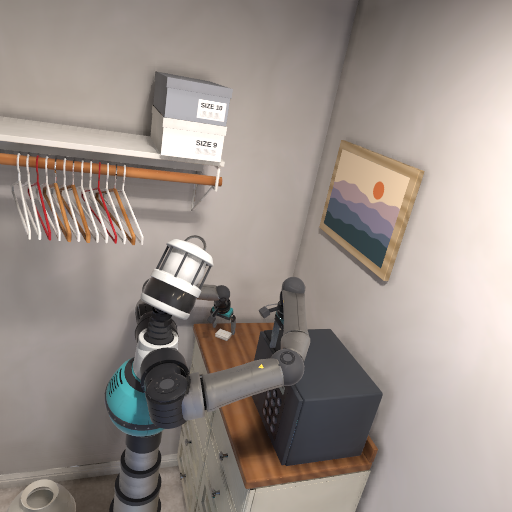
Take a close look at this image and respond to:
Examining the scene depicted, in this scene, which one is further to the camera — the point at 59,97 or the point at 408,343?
the point at 59,97

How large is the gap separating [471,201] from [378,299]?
0.46 m

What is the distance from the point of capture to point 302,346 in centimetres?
110.6

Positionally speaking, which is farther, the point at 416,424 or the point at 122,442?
the point at 122,442

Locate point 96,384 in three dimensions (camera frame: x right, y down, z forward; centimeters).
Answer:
(-72.2, 58.2, 197.9)

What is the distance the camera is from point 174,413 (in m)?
0.97

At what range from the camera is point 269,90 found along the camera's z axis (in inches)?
65.72

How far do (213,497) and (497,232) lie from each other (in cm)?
126.3

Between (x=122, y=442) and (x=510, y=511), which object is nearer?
(x=510, y=511)

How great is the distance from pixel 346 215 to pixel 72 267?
3.540ft

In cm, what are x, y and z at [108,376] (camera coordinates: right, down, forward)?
(-66.8, 54.6, 198.1)

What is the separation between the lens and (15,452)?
2.00 metres

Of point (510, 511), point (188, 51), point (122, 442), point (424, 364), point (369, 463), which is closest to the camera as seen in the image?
point (510, 511)

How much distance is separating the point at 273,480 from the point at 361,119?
123.9 cm

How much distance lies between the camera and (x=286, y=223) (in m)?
1.94

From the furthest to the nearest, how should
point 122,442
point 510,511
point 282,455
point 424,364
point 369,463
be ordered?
1. point 122,442
2. point 369,463
3. point 282,455
4. point 424,364
5. point 510,511

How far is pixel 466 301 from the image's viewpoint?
111.0 centimetres

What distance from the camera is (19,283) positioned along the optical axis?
1.68 metres

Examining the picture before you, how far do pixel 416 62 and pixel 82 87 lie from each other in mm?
1081

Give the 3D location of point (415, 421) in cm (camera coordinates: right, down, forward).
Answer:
(46.1, 47.8, 126.3)

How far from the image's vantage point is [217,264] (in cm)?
191.4

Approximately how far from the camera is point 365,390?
4.353 ft

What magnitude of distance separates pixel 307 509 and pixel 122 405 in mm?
729
